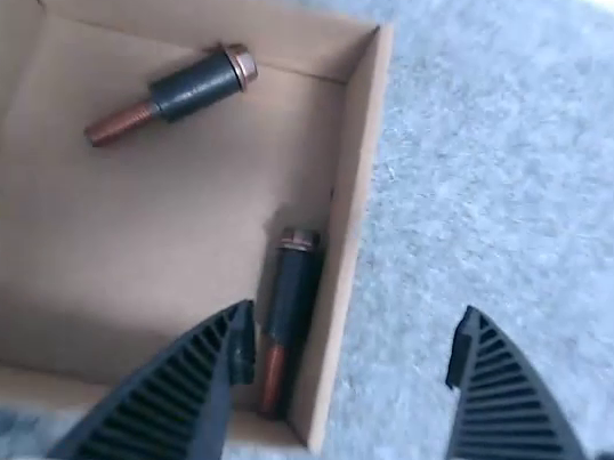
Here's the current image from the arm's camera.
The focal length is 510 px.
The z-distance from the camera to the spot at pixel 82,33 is 22cm.
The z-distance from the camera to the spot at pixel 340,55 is 21cm.
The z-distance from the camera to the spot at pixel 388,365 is 22cm.
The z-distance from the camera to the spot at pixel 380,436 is 21cm.
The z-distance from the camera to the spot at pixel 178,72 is 20cm.
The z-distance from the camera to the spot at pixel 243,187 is 22cm.
